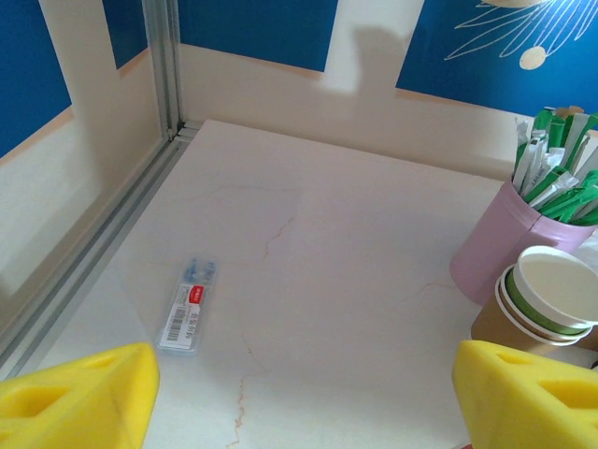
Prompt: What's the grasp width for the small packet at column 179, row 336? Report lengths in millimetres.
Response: About 37 millimetres

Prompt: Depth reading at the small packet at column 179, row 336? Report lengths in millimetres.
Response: About 371 millimetres

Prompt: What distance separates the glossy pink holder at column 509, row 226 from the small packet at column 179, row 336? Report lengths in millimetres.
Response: About 374 millimetres

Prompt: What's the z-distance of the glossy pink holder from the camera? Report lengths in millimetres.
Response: About 406 millimetres

